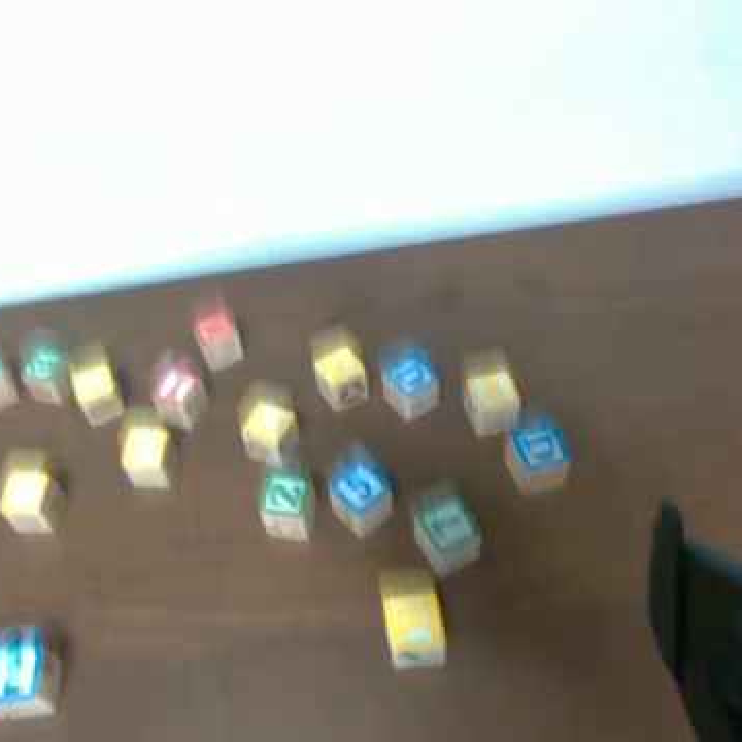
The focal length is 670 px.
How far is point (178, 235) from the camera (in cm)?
61.4
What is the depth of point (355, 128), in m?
0.552
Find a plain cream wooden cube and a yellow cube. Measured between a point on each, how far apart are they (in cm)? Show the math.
Plain cream wooden cube: at (31, 493), depth ≈ 46.1 cm
Yellow cube: at (415, 629), depth ≈ 37.3 cm
Difference across the image ≈ 25.6 cm
Depth difference = 46.1 − 37.3 = 8.8 cm
Straight-line distance = √(difference across the image² + depth difference²) = √(25.6² + 8.8²) = 27.1 cm
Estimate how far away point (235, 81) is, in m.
0.516
